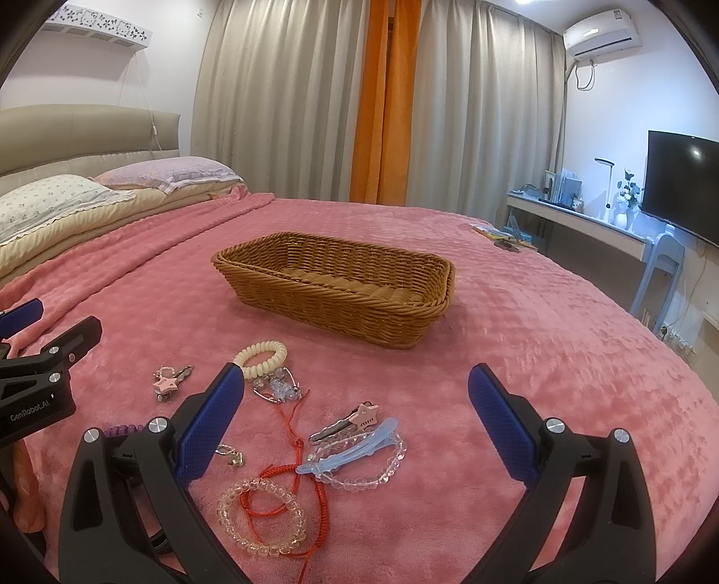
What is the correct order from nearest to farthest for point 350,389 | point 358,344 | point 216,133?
point 350,389 < point 358,344 < point 216,133

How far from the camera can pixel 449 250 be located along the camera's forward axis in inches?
25.93

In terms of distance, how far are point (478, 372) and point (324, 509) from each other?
0.386ft

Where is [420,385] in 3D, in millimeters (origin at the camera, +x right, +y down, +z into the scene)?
(55, 83, 232)

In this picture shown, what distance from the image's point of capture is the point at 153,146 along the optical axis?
1.13 m

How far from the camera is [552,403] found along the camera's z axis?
0.666 ft

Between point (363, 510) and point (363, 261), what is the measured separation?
1.124 feet

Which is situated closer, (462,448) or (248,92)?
(462,448)

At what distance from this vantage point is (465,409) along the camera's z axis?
0.671 feet

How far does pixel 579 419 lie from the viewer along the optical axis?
17.7cm

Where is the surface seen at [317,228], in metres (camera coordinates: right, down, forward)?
(-0.115, -0.182, 0.773)

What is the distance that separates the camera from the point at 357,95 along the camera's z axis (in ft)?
5.41

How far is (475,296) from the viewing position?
1.367ft

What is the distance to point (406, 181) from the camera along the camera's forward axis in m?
1.94

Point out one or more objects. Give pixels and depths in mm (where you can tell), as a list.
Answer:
- clear bead bracelet [260, 516]
- red cord [281, 469]
- pink star clip [167, 382]: 184 mm
- desk [584, 220]: 1066 mm
- cream coil hair tie [261, 354]
- brown wicker basket [337, 287]

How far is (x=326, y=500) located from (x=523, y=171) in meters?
2.48

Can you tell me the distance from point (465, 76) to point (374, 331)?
2.30 metres

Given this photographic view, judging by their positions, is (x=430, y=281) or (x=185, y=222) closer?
(x=430, y=281)
